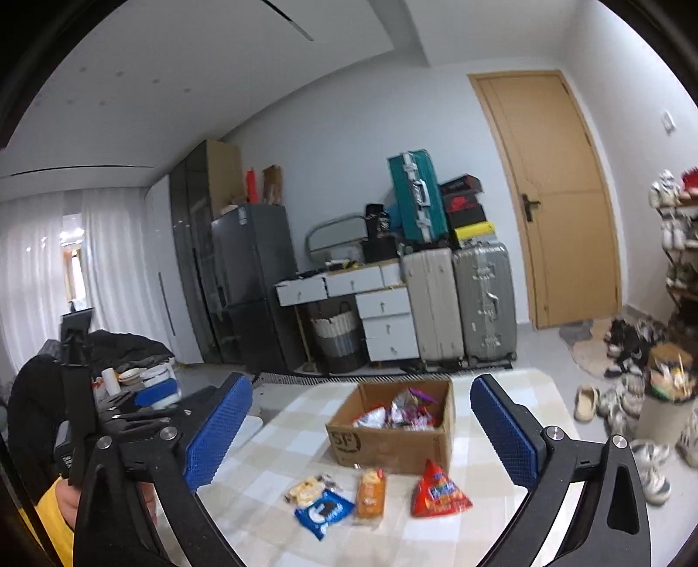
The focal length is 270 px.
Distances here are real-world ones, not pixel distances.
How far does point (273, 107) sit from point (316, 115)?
2.031 feet

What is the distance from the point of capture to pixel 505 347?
167.7 centimetres

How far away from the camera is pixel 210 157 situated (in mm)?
2195

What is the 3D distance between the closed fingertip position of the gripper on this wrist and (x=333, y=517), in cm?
33.8

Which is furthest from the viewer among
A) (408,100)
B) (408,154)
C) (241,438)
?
(408,100)

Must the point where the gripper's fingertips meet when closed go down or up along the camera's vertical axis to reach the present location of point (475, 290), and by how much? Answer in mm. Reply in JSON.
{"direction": "up", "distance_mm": 121}

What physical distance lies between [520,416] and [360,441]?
384 millimetres

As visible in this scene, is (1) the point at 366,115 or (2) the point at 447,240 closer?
(2) the point at 447,240

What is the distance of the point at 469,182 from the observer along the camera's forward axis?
5.350 ft

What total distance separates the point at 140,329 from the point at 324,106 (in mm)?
3413

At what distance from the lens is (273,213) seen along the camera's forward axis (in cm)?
223.2

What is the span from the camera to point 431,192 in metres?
1.620

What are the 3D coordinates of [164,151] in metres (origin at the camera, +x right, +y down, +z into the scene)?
(-2.328, -1.794, 2.124)

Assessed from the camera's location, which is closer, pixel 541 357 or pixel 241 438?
pixel 241 438

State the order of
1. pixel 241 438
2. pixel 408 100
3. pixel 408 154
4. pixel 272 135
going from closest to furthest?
1. pixel 241 438
2. pixel 408 154
3. pixel 408 100
4. pixel 272 135

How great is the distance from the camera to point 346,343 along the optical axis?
79.83 inches

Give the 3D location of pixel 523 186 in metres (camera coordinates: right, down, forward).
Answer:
(1.428, -1.028, 1.881)

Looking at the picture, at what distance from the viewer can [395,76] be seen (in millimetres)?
1857

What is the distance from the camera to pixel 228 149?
239.2 centimetres

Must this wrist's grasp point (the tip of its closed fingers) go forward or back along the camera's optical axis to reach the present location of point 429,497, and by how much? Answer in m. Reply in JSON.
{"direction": "forward", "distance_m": 0.164}

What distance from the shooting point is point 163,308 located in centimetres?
284.7

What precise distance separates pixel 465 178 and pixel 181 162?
309.8 centimetres

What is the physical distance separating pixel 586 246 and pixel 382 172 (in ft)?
6.699

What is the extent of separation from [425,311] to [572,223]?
1696mm

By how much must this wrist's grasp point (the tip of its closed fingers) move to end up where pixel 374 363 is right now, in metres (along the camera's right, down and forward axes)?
(0.109, 0.459, 2.030)

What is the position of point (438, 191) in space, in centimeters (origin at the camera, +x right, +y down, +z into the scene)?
(51.7, -75.3, 163.3)

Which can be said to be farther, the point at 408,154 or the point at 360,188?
the point at 360,188
